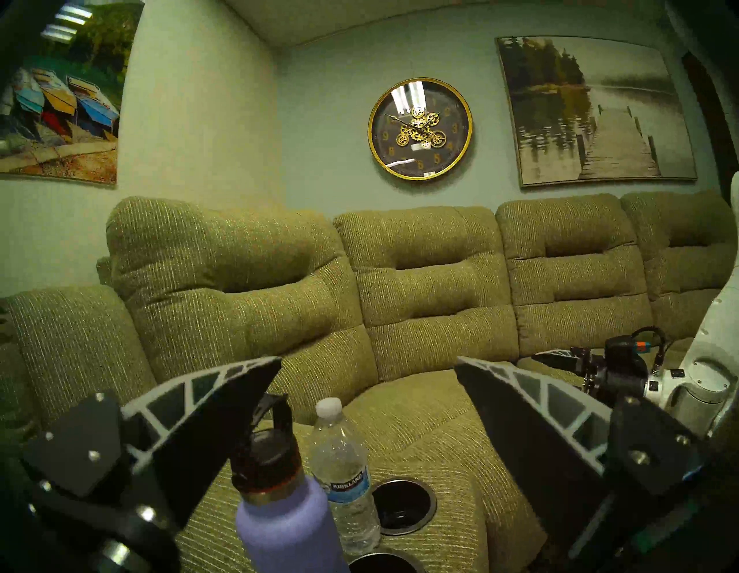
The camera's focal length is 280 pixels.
1. Quick one: depth of the flask at (286, 524) (meters)?
0.16 m.
2. Length of the straight line joining the flask at (286, 524) and the point at (599, 89) (meters)?
2.11 m.
3. For this image, is the camera closer to the point at (335, 411) or not, when compared with the point at (457, 17)? Write 1 for yes and 0 for no.
1
